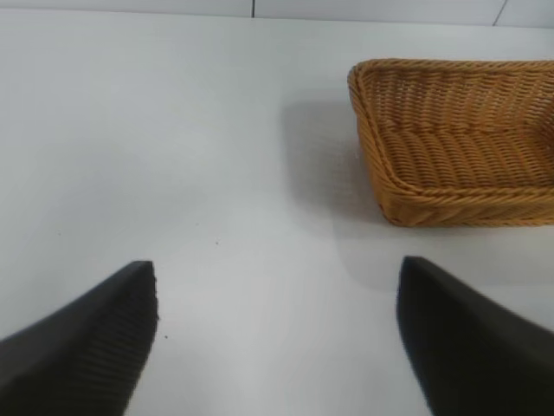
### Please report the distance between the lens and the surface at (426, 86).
19.6 in

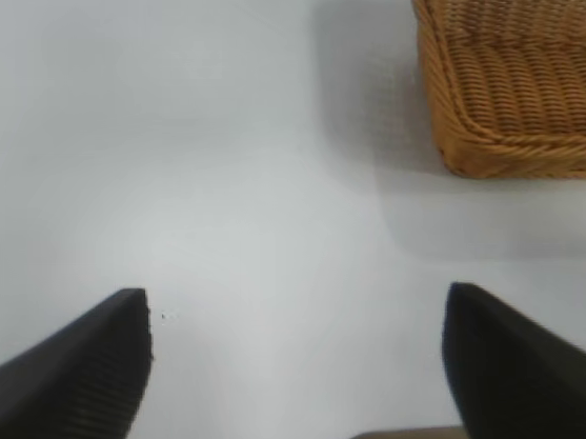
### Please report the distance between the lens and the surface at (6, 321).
13.5 in

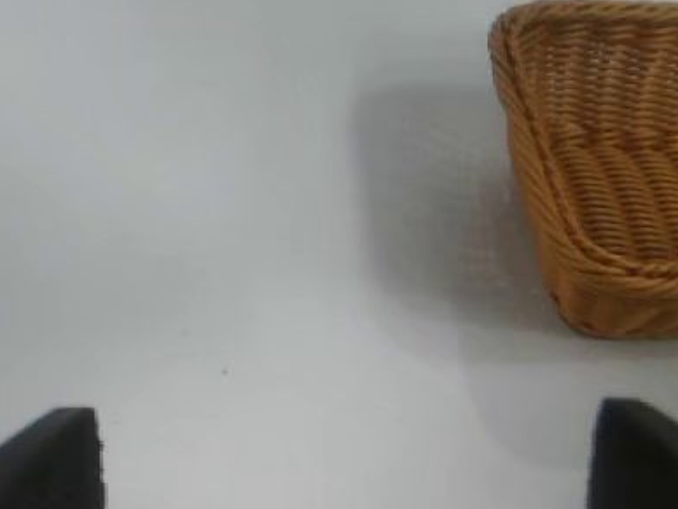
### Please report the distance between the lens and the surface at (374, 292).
18.1 in

